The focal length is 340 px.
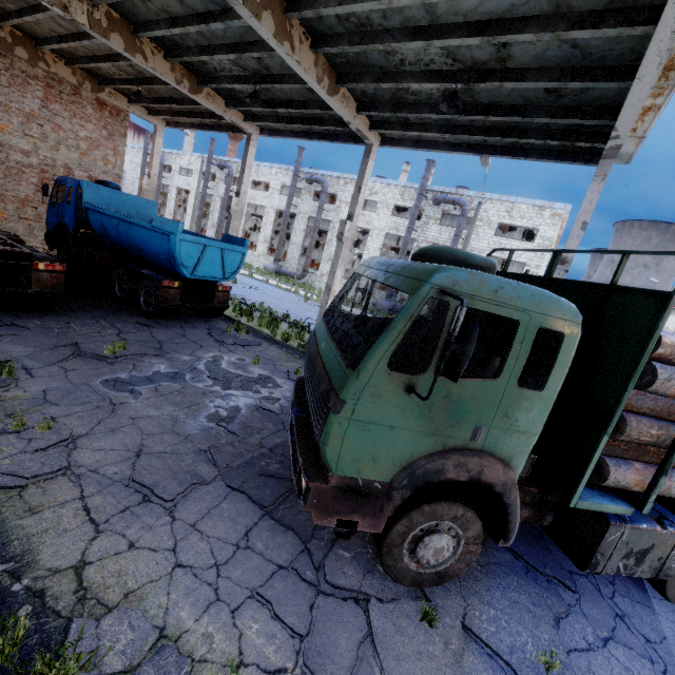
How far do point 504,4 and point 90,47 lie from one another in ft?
47.7

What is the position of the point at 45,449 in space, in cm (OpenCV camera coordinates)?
(-396, 152, 458)

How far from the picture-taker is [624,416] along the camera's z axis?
361 cm

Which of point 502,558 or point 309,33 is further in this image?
point 309,33

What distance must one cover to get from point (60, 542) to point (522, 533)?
6.38m

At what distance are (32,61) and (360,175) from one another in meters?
13.9

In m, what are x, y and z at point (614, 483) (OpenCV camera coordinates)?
(3.08, 1.62, 3.75)

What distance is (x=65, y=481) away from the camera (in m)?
4.18

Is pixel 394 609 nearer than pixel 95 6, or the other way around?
pixel 394 609

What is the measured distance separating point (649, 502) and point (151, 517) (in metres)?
5.71

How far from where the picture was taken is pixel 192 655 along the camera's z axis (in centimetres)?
286

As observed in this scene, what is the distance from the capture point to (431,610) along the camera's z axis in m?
3.60

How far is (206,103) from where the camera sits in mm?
12523

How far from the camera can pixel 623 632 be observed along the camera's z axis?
14.0 ft

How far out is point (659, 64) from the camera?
17.1 feet

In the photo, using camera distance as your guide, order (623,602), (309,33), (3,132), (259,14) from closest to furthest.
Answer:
(623,602) → (259,14) → (309,33) → (3,132)

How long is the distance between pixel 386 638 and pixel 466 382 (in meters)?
2.67

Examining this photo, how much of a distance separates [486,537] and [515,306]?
4042 millimetres

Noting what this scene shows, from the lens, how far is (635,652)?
158 inches

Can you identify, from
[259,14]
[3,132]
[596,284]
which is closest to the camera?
[596,284]

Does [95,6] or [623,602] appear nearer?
[623,602]

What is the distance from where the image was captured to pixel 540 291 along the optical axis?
3279 millimetres

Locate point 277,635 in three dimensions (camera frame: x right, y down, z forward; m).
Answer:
(-0.56, 2.80, 3.17)
